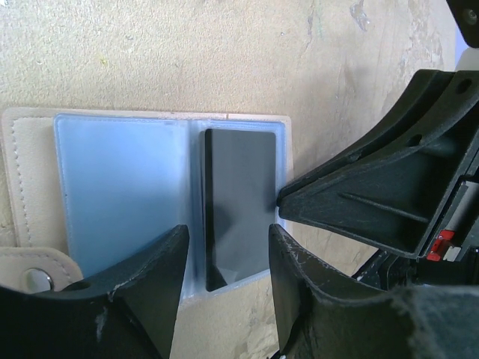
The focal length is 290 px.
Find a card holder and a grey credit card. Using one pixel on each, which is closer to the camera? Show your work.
Card holder: at (135, 175), depth ≈ 12.9 cm
Grey credit card: at (240, 157), depth ≈ 16.6 cm
Comparison: 12.9 < 16.6
Closer to the camera: card holder
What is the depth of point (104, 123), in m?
0.119
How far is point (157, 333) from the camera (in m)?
0.092
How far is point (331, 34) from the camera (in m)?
0.236
